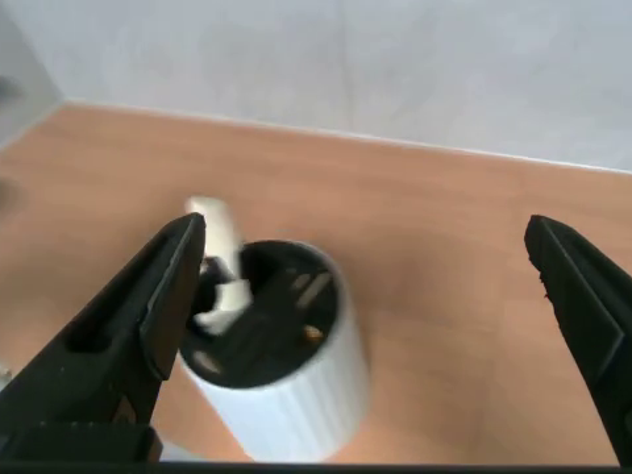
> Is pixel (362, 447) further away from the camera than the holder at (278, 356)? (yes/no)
Yes
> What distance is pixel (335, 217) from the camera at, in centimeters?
73.6 cm
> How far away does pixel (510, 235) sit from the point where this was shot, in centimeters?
64.3 cm
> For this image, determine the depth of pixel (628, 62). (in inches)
20.9 in
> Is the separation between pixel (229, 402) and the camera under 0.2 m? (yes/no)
No
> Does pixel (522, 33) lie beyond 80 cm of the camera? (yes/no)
No
